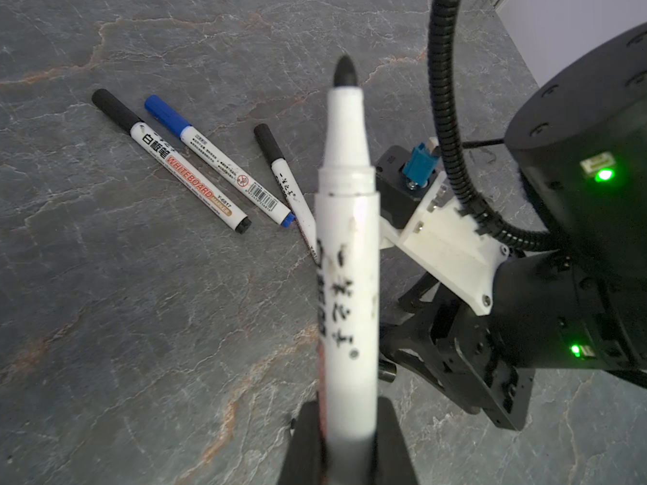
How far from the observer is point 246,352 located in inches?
8.96

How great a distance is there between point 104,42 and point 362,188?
30.8cm

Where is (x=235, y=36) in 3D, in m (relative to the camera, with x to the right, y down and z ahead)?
(-0.085, -0.188, 0.317)

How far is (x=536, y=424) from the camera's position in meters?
0.296

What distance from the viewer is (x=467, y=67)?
462 mm

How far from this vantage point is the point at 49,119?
23.1cm

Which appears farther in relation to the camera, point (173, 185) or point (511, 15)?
point (511, 15)

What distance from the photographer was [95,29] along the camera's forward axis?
267mm

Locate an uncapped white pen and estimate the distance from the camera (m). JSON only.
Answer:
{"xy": [349, 261], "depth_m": 0.062}

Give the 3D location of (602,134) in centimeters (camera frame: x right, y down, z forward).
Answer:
(7.7, -2.8, 8.6)

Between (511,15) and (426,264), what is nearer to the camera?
(426,264)

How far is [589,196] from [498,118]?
419 mm

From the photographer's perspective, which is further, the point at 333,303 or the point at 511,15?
the point at 511,15

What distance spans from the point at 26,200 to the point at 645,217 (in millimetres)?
305

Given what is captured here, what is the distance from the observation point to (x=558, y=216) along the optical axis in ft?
0.365

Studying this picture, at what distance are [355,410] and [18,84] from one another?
302 mm

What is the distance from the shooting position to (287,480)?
2.65 inches

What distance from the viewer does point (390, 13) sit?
0.434m
